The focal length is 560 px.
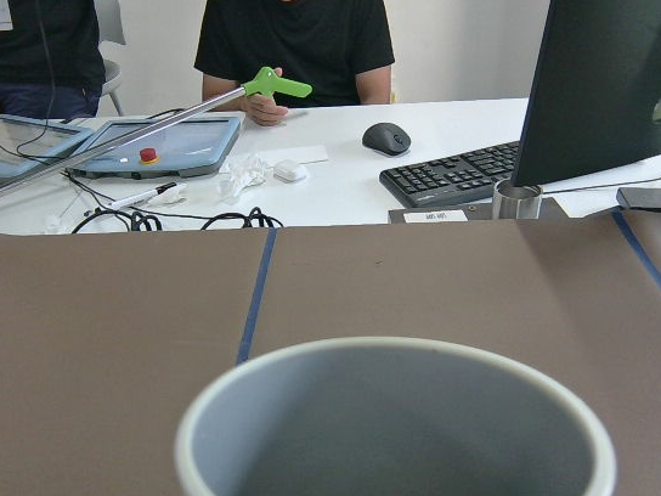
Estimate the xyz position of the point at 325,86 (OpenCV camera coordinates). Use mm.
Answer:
(-14, -406, 1419)

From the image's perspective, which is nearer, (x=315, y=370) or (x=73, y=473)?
(x=315, y=370)

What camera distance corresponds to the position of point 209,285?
1.929 ft

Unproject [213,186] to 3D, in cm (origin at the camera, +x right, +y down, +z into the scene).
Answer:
(-20.7, -10.8, 99.1)

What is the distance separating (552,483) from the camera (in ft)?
0.404

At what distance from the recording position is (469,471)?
0.140m

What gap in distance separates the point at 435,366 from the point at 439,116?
114.7 centimetres

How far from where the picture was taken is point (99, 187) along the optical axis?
3.298 ft

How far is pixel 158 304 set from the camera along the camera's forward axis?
0.565 meters

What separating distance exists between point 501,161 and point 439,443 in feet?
2.959

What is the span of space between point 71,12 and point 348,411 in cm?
166.5

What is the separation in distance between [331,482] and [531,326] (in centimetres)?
40.5

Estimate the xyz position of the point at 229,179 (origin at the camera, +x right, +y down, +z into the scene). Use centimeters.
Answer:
(-18.2, -12.3, 100.8)

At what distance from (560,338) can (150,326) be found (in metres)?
0.378

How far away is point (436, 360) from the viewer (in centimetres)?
13.9

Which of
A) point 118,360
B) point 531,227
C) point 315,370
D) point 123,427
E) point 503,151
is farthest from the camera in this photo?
point 503,151

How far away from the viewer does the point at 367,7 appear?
53.28 inches

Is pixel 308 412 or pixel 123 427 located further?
pixel 123 427

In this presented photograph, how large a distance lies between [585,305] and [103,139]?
962 millimetres

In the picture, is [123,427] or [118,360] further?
[118,360]

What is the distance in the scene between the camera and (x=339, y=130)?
117.9 cm

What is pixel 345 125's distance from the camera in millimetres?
1203

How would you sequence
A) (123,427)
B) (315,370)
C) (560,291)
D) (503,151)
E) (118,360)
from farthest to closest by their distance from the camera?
(503,151) → (560,291) → (118,360) → (123,427) → (315,370)
